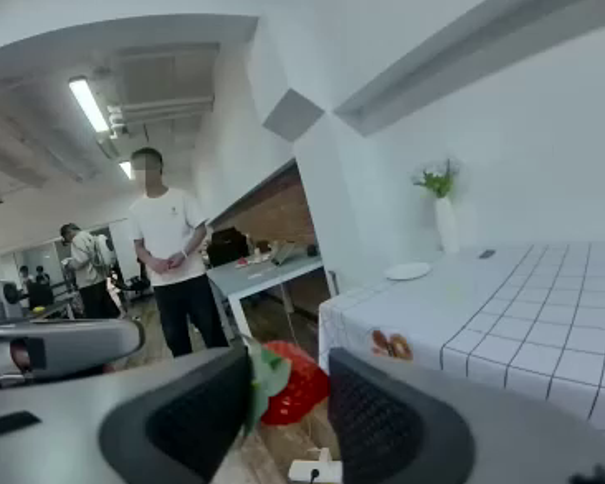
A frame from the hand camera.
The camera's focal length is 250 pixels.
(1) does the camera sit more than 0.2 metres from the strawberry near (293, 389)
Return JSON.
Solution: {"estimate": false}
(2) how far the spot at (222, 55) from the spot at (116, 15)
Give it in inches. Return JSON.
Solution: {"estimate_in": 74.7}
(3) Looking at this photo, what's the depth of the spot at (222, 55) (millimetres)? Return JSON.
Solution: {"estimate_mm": 2319}
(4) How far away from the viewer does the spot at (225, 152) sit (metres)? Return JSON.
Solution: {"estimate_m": 3.009}
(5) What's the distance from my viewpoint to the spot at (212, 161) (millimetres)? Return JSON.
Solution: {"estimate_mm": 3704}
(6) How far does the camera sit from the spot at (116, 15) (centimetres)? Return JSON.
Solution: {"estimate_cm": 73.7}
